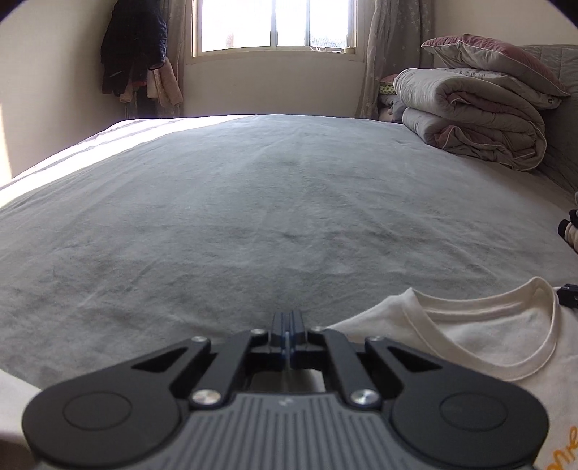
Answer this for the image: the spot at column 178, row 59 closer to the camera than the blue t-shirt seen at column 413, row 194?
No blue t-shirt in view

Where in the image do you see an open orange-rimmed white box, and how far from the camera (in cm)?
Not visible

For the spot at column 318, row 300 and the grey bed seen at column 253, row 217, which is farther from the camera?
grey bed seen at column 253, row 217

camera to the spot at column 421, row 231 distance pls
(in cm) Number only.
26.4

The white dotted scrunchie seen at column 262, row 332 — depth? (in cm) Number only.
Not in view

